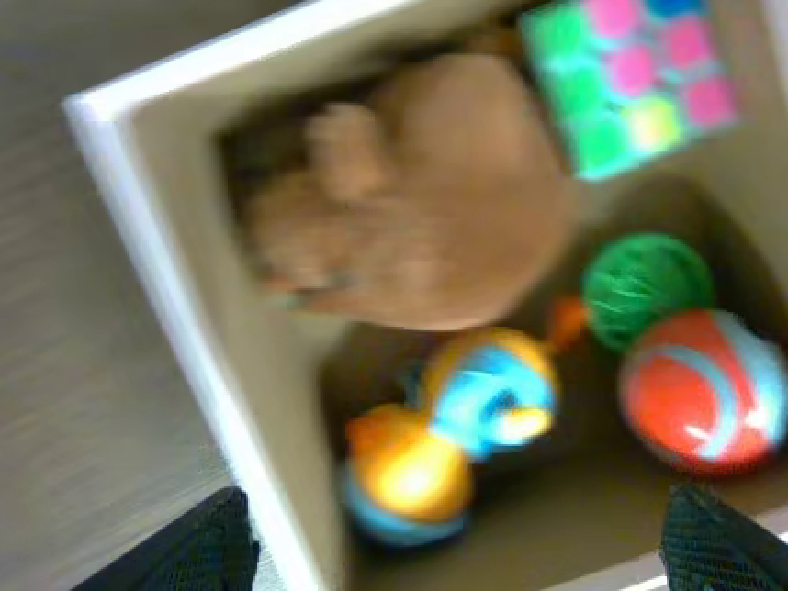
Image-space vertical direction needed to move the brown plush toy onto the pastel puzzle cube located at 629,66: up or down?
up
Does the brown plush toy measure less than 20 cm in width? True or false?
true
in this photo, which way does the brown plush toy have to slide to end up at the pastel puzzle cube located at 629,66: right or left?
right
